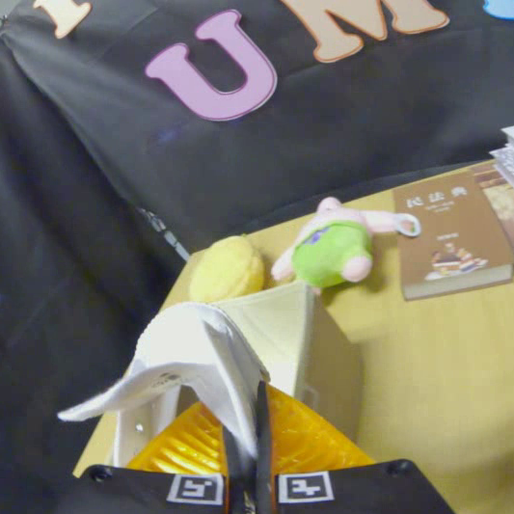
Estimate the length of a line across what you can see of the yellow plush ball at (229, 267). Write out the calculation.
Real size ≈ 15.3 cm
Opposite edges: (191, 275), (262, 261)
Apparent size = √((262 - 191)² + (275 - 261)²) = 72 px
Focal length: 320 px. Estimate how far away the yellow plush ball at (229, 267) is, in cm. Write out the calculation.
Depth = focal length × real size / apparent size = 320 × 15.3 / 72 = 68.0 cm
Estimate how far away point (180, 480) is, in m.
0.062
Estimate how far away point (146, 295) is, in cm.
97.3
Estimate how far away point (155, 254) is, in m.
1.059
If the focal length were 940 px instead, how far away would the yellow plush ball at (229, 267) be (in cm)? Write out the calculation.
Depth = focal length × real size / apparent size = 940 × 15.3 / 72 = 199.8 cm
